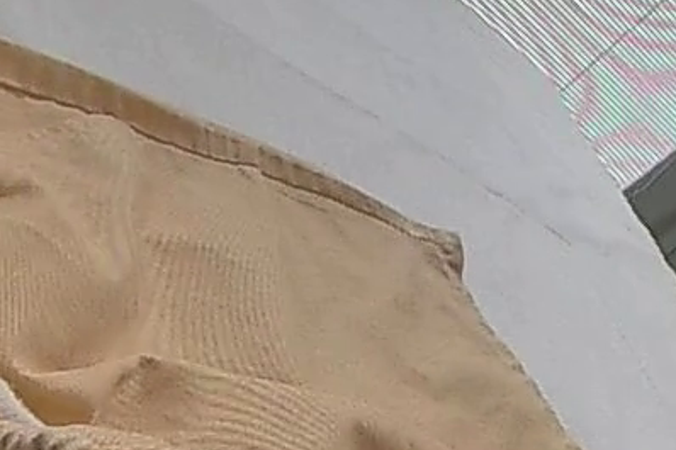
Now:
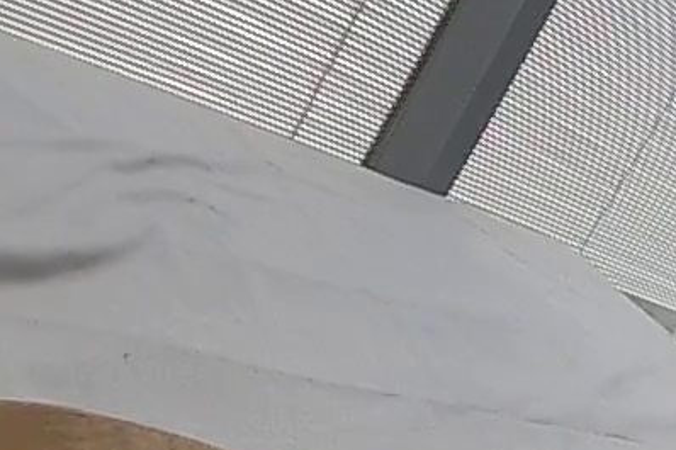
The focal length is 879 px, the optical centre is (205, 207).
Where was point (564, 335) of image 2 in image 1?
[517, 146]
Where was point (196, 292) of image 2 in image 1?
out of view
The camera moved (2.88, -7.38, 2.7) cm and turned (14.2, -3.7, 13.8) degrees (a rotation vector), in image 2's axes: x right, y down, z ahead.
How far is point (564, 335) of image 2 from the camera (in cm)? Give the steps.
In image 1: (517, 146)
Lens distortion: too large to triangulate
Estimated depth ≈ 103.6 cm
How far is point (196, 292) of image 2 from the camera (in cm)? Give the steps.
In image 1: out of view, so can't triangulate
Estimated depth ≈ 64.3 cm
